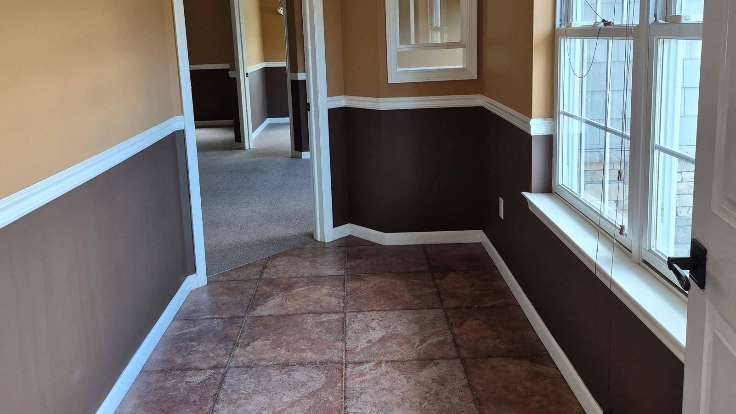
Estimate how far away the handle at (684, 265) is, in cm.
120.0
